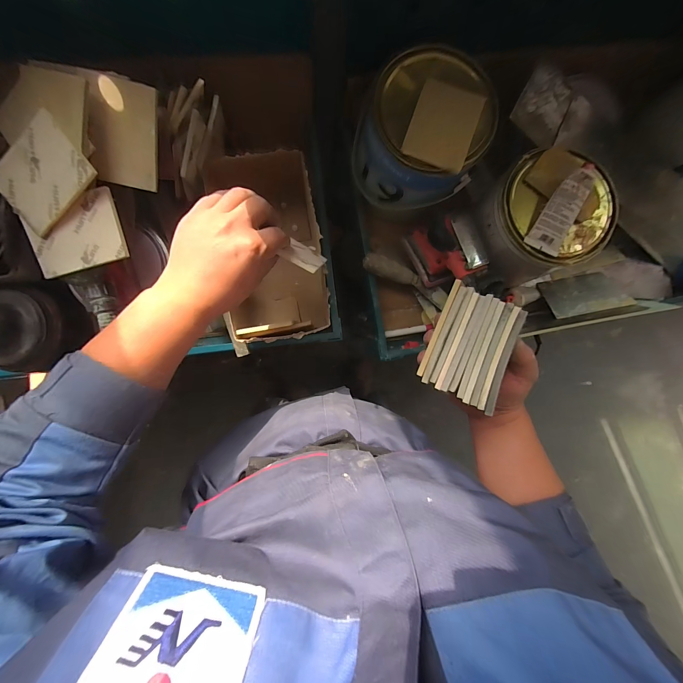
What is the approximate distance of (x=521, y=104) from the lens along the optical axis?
41.6cm

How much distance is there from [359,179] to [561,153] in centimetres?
27.0

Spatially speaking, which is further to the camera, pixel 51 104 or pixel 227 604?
pixel 51 104

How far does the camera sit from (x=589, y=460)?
4.432 ft

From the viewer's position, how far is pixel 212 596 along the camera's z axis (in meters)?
0.158

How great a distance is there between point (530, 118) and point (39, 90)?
56.5 cm

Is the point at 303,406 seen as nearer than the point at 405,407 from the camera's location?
Yes

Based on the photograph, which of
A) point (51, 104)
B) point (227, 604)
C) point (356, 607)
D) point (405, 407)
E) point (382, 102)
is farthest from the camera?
point (405, 407)

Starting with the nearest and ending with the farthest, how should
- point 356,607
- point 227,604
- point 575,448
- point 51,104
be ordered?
point 227,604, point 356,607, point 51,104, point 575,448

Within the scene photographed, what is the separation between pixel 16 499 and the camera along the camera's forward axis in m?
0.206

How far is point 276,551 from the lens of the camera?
0.210 meters

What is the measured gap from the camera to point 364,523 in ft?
0.658

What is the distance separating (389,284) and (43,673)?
507 mm

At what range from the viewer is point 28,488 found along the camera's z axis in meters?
0.213

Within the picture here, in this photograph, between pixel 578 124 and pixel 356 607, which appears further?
pixel 578 124

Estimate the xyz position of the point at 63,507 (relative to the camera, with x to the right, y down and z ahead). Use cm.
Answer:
(-20.2, 12.0, 22.4)

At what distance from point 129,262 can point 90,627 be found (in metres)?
0.380

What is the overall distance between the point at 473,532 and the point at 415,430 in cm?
19.2

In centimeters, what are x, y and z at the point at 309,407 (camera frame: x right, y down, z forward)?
(-3.8, 7.9, 37.2)

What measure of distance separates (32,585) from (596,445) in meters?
1.773

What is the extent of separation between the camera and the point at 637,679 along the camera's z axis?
5.58 inches

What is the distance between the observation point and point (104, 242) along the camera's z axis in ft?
1.087

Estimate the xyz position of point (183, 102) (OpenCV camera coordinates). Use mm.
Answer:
(-188, -285, 367)
